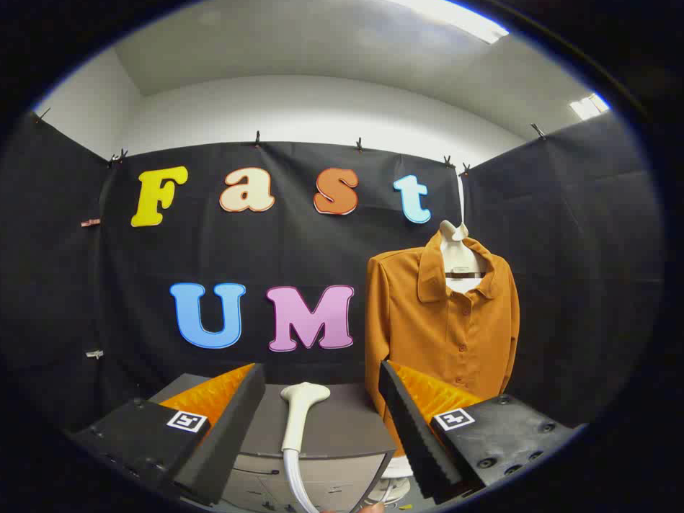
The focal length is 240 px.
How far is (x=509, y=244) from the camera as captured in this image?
945 mm

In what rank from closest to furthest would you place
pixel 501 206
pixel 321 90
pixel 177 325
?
pixel 177 325
pixel 501 206
pixel 321 90

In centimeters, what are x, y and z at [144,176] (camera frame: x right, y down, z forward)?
(-91.3, -45.3, 75.5)

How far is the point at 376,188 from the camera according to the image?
1.093 meters

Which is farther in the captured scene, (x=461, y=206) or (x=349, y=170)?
(x=461, y=206)

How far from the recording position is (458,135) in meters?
1.371

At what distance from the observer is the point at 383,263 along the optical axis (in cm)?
49.2

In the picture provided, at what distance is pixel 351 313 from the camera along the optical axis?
1.011 metres

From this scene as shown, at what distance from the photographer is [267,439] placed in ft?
0.998

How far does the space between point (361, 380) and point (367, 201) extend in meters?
0.975

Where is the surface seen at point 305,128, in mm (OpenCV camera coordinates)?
(-176, -764, 1048)

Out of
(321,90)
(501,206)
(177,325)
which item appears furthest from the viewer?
(321,90)

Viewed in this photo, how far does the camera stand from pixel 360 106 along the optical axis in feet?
3.839

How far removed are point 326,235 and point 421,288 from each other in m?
0.613

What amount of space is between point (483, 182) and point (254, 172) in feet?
3.977

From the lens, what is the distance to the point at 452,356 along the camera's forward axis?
1.500 feet

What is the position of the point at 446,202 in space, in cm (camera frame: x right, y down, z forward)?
(59.9, -35.3, 122.8)

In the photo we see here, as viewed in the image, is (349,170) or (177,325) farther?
(349,170)

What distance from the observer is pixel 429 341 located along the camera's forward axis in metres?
0.456

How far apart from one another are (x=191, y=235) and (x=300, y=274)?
1.658 feet

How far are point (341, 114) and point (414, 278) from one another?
3.892 feet

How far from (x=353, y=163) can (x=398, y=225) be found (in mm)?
412

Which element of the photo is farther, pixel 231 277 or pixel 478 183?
pixel 478 183
